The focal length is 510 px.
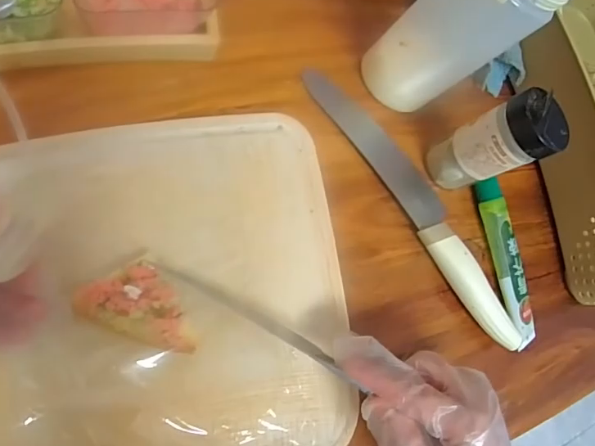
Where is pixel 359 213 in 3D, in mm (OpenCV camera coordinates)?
(43, -7, 354)

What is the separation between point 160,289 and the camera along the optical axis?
27.3 cm

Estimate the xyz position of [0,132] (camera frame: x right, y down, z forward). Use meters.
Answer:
(-0.182, -0.066, 0.278)

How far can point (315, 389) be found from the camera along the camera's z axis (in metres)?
0.312

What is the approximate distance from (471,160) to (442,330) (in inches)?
4.98

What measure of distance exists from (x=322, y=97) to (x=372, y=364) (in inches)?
7.72

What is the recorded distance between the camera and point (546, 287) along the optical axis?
42.0cm

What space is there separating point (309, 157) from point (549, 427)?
1451 millimetres

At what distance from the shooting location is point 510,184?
42.5 centimetres

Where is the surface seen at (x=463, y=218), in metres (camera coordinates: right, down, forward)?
(0.134, -0.008, 0.393)

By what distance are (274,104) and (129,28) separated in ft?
0.365

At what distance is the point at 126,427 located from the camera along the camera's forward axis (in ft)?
0.862

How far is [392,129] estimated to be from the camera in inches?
15.21

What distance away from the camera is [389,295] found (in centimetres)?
35.2

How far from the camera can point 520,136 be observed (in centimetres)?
29.3

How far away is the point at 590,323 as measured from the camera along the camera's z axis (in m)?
0.436

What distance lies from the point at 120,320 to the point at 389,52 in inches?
9.99
